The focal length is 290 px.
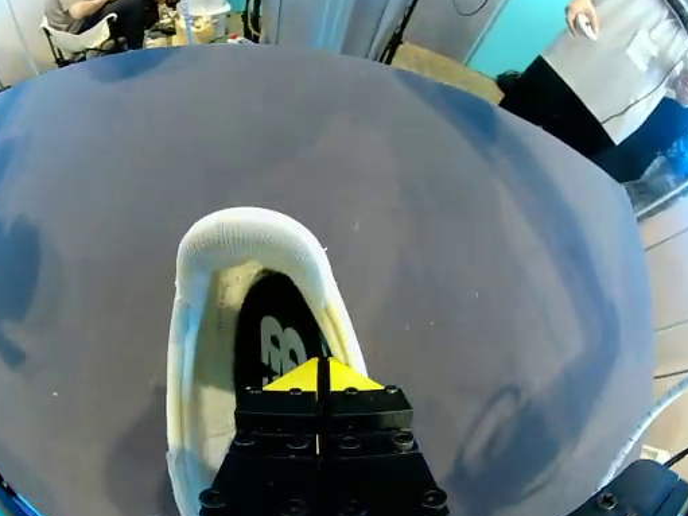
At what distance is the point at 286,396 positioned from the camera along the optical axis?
77 mm

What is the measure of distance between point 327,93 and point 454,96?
17.6 cm

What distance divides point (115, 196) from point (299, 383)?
0.697ft

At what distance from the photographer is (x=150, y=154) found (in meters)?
0.191

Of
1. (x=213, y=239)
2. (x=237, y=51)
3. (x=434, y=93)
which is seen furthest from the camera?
(x=434, y=93)

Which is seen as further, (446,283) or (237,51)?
(237,51)

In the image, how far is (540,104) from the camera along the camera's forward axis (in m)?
0.689

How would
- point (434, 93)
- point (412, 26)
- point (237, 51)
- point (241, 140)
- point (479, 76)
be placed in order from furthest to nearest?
point (479, 76) > point (412, 26) > point (434, 93) > point (237, 51) > point (241, 140)

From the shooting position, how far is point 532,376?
211mm

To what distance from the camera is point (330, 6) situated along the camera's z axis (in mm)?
401

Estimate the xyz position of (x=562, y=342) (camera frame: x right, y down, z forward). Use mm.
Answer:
(238, 93, 232)

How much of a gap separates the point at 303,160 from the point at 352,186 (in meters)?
0.045

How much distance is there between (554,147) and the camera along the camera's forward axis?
35.1 centimetres

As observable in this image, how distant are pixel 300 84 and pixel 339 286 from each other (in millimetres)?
210

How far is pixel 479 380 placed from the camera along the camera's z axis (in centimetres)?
19.8

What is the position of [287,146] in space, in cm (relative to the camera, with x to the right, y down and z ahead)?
(-4.7, -9.4, 22.3)

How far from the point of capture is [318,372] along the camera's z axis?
0.320ft

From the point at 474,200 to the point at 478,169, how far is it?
45 millimetres

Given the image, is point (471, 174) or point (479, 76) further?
point (479, 76)

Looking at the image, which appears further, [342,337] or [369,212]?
[369,212]

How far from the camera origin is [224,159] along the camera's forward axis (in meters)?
0.206

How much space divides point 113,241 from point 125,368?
3.74 inches

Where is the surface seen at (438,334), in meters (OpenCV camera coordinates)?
(0.072, 0.058, 0.202)
